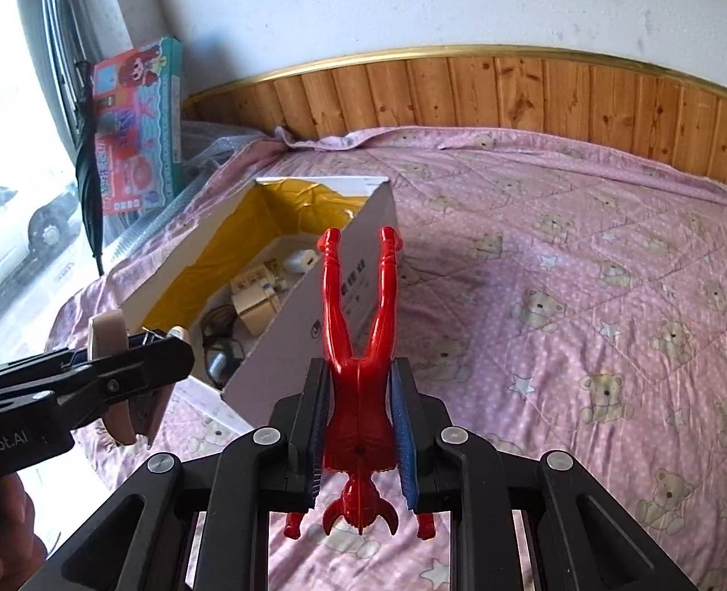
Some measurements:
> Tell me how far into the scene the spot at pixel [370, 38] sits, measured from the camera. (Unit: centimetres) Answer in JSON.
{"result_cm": 58.8}
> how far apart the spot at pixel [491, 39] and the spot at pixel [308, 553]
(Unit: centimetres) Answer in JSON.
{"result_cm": 78.2}
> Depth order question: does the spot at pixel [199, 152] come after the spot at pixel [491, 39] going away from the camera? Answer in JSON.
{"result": true}
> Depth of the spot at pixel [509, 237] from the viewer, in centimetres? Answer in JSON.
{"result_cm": 45.1}
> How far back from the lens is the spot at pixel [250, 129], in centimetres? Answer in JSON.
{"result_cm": 85.9}
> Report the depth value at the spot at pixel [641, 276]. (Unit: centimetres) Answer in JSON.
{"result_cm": 35.2}
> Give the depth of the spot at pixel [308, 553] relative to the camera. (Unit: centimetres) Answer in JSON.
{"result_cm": 23.3}
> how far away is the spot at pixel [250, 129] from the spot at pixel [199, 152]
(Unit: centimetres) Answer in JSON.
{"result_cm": 15.9}
